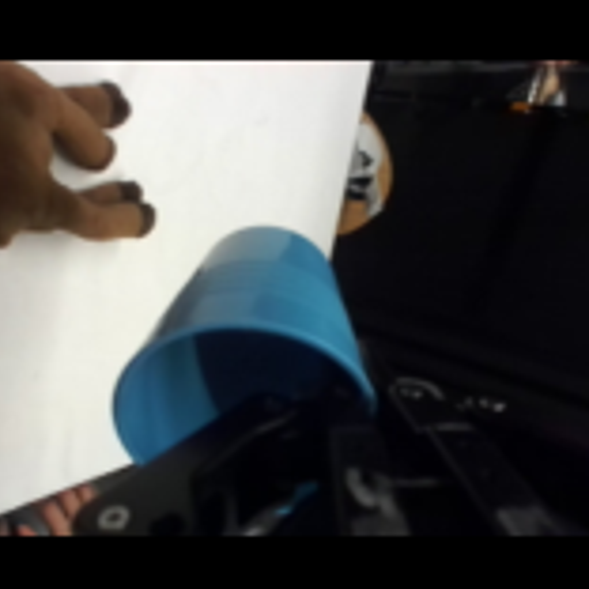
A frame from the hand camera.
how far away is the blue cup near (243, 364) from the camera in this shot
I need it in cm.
17.7 centimetres from the camera.
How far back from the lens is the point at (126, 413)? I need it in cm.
It's about 12.5 centimetres away.
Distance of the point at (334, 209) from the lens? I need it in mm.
688 millimetres or so.
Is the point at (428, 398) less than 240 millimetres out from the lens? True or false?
true
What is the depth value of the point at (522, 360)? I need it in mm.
I'd estimate 901 millimetres.
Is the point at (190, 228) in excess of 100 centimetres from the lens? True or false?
false
